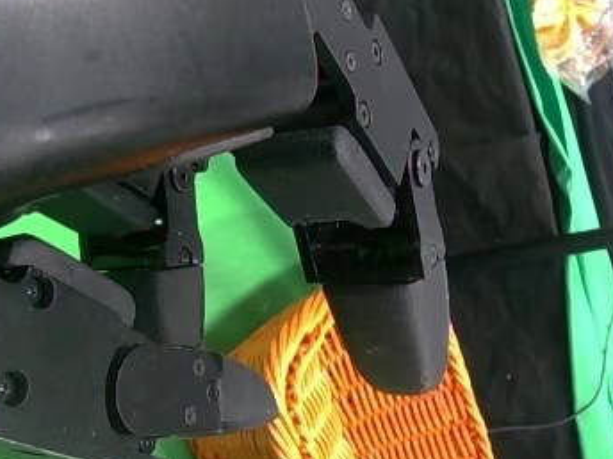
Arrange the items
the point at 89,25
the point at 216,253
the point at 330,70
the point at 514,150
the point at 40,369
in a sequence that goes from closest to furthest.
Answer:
the point at 89,25 < the point at 40,369 < the point at 330,70 < the point at 216,253 < the point at 514,150

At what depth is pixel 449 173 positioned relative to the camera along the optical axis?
0.81m

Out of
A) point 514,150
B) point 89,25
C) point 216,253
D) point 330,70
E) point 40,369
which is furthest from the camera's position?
point 514,150

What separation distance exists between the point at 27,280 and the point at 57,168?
2.7 cm

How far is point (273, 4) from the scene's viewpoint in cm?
8.4

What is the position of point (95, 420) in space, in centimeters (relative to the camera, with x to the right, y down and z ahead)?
(-2.9, 2.6, 9.4)

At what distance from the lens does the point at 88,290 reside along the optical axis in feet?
0.31

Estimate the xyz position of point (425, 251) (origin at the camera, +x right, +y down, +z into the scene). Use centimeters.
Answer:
(2.3, 0.4, 13.3)

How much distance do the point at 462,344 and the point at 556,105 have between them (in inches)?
12.17

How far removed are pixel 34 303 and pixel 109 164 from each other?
27 mm

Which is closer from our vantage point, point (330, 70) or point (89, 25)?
point (89, 25)

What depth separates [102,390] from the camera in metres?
0.10

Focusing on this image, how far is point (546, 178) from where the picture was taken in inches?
30.86

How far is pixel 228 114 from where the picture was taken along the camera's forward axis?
0.266ft

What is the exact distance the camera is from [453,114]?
79.4cm

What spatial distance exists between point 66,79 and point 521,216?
780 millimetres

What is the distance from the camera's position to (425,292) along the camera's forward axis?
0.13 meters

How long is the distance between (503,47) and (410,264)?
2.231ft

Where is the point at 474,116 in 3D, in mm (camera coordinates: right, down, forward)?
(189, -125, 785)

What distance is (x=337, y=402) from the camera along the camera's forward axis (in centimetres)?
44.4

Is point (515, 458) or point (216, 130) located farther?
point (515, 458)

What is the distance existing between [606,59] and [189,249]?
826 mm

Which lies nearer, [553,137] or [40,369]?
[40,369]
